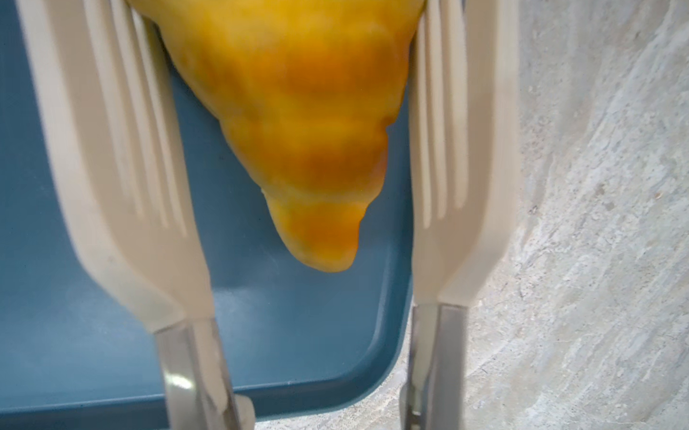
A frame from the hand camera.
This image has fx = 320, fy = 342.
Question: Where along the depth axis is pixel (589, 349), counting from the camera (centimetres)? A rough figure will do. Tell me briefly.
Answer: Pixel (589, 349) has a depth from the camera of 21 centimeters.

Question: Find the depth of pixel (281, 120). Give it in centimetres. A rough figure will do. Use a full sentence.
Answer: From the viewpoint of this photo, pixel (281, 120) is 9 centimeters away.

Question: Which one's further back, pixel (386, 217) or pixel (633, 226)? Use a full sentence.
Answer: Of pixel (386, 217) and pixel (633, 226), the more remote from the camera is pixel (633, 226).

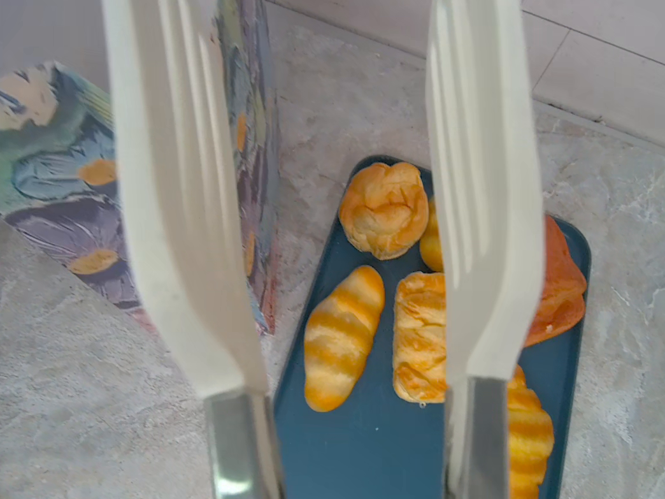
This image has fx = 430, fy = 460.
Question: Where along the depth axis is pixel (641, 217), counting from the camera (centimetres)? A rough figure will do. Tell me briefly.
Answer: Pixel (641, 217) has a depth from the camera of 48 centimeters.

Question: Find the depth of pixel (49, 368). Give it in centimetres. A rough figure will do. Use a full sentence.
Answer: From the viewpoint of this photo, pixel (49, 368) is 38 centimeters away.

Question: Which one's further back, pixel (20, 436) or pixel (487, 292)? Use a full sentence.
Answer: Of pixel (20, 436) and pixel (487, 292), the more remote from the camera is pixel (20, 436).

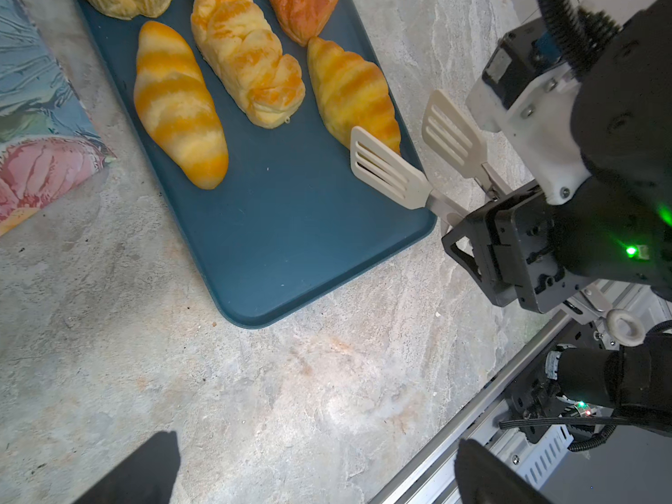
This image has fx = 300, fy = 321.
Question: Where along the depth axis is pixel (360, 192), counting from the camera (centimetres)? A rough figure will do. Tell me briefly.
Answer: Pixel (360, 192) has a depth from the camera of 34 centimeters.

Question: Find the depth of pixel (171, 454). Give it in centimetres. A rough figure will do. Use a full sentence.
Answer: From the viewpoint of this photo, pixel (171, 454) is 8 centimeters away.

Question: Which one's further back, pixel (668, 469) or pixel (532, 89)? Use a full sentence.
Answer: Of pixel (668, 469) and pixel (532, 89), the more remote from the camera is pixel (668, 469).

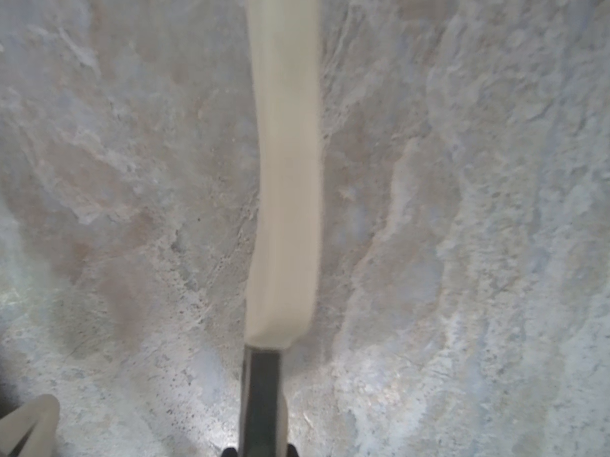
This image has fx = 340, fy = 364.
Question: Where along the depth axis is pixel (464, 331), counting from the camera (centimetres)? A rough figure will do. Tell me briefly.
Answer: Pixel (464, 331) has a depth from the camera of 11 centimeters.

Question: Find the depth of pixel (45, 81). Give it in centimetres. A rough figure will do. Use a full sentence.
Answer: From the viewpoint of this photo, pixel (45, 81) is 9 centimeters away.

